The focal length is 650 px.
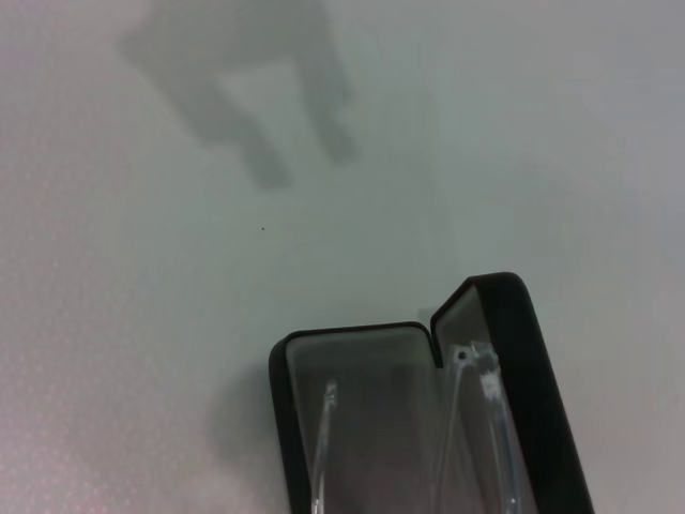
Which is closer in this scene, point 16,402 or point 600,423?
point 16,402

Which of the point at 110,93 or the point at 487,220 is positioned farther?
the point at 487,220

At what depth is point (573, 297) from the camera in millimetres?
312

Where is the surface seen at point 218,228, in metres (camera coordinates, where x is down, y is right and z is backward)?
(-0.011, -0.050, -0.246)

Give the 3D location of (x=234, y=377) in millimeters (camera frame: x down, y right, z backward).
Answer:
(42, -41, -231)

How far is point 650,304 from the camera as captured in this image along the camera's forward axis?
13.16 inches

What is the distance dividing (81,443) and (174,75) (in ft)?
0.466

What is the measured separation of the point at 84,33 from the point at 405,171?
0.463ft

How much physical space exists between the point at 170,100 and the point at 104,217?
0.184 feet

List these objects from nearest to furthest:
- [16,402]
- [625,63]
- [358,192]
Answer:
[16,402], [358,192], [625,63]

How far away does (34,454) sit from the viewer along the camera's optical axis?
20.2cm

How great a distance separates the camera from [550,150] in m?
0.341

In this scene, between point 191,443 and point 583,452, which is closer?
point 191,443

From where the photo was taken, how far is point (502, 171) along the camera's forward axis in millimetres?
320

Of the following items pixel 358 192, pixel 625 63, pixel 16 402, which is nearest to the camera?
pixel 16 402

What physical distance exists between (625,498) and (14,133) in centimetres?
28.3

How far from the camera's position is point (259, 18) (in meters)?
0.286

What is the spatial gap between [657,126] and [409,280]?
21.3cm

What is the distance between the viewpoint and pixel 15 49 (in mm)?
235

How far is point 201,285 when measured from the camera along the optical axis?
0.775ft

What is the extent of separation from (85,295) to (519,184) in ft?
0.679

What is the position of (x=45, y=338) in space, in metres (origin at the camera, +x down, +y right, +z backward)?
(0.026, -0.098, -0.212)

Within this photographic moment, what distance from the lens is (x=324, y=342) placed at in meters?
0.229
